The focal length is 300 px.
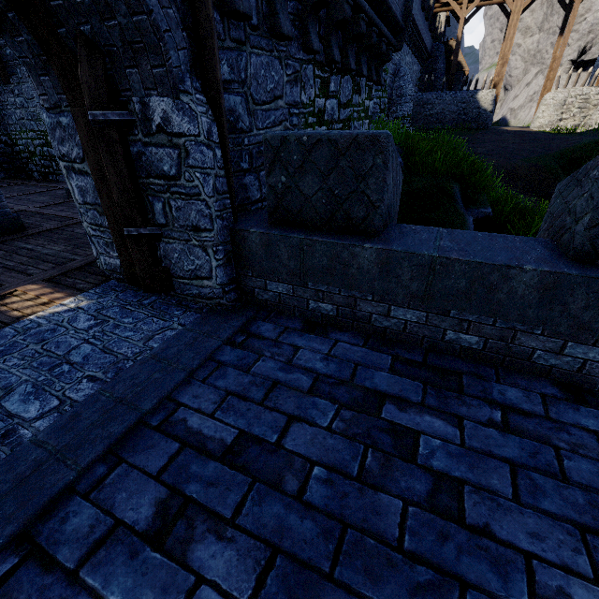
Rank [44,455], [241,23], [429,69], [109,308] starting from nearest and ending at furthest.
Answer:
1. [44,455]
2. [241,23]
3. [109,308]
4. [429,69]

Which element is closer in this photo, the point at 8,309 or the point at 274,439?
the point at 274,439

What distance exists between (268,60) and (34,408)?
15.4ft

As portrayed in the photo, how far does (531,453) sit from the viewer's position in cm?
217

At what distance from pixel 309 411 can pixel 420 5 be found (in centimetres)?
3327

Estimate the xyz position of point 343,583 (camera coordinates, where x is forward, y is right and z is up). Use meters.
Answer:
(1.57, 0.23, -1.49)

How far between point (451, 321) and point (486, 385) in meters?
0.64

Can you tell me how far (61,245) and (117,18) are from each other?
526 cm

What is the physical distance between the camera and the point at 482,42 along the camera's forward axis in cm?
7425

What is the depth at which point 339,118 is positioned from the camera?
6633mm

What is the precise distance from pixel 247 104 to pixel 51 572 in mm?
4521

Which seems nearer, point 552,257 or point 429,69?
point 552,257

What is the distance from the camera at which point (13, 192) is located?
1187cm

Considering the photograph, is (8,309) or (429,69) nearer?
(8,309)

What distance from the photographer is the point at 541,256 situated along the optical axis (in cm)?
265

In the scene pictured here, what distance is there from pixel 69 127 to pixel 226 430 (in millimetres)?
3878

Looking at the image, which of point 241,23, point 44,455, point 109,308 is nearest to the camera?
point 44,455

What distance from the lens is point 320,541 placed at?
5.64 ft

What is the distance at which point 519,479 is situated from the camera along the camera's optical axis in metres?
2.01

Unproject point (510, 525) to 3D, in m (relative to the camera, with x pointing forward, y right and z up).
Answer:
(1.79, 1.26, -1.35)

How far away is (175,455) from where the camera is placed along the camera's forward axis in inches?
87.5

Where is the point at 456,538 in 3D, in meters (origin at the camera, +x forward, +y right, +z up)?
(1.73, 0.90, -1.38)

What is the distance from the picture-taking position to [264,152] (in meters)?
3.27
